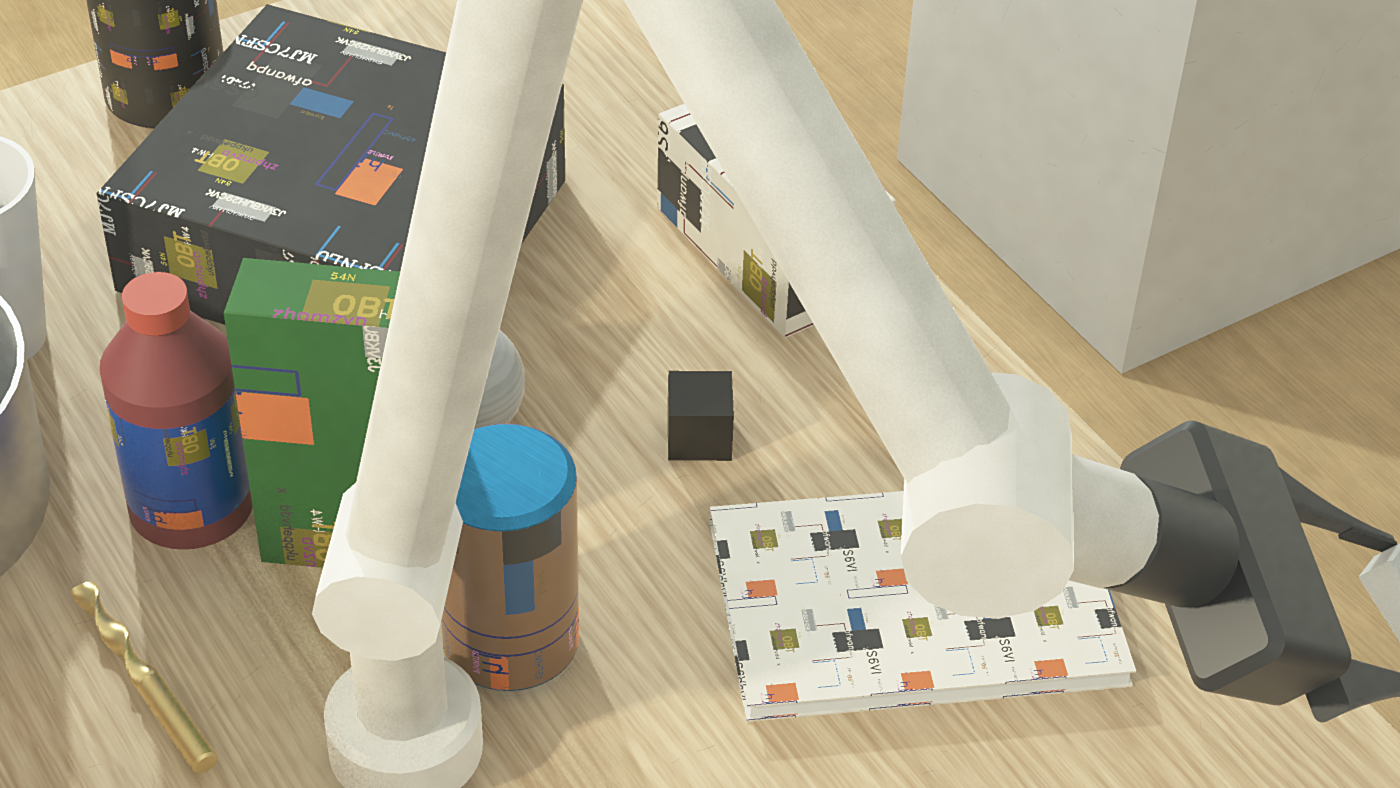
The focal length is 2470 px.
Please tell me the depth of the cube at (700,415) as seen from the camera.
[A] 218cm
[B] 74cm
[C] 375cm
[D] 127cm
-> D
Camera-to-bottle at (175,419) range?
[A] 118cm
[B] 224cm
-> A
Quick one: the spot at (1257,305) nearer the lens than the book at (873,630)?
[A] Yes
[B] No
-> B
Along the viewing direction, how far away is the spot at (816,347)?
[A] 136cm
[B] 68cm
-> A
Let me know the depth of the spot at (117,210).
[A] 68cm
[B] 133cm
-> B
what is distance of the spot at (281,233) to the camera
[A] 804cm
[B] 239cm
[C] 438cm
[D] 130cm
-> D
